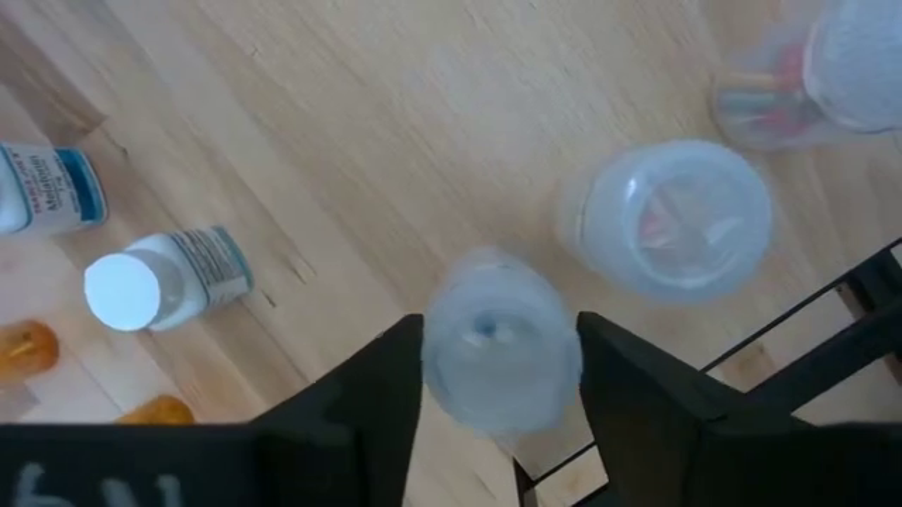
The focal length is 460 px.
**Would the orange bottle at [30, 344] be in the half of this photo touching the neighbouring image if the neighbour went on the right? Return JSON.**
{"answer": "no"}

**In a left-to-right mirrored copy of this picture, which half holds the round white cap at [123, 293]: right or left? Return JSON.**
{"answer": "right"}

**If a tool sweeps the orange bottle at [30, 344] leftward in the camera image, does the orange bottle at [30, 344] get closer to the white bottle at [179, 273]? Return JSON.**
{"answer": "no"}

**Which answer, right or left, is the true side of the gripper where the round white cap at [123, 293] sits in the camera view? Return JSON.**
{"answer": "left"}

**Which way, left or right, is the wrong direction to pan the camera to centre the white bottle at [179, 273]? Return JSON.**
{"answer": "right"}

